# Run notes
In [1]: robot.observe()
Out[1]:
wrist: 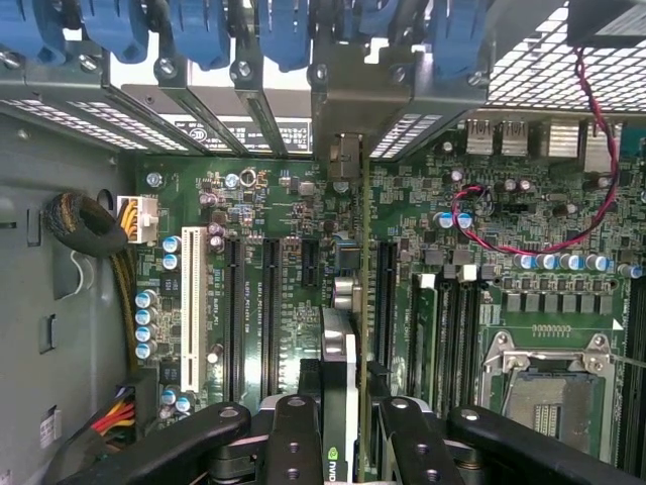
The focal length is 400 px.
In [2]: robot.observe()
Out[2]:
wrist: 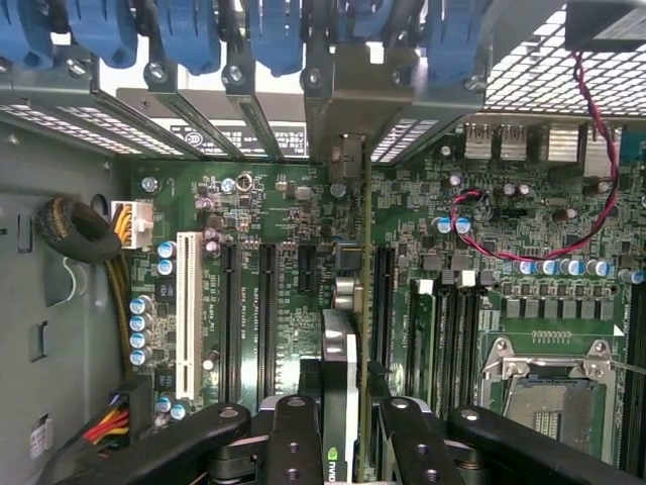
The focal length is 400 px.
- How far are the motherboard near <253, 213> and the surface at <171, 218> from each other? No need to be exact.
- 44 millimeters
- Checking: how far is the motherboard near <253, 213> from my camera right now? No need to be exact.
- 213 millimeters
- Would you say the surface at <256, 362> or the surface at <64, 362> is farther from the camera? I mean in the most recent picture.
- the surface at <256, 362>
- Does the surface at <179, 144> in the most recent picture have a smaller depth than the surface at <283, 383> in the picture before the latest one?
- yep
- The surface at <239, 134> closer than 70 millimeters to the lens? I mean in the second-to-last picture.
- nope
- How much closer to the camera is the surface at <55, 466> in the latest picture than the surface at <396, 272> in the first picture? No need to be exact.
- 57 millimeters
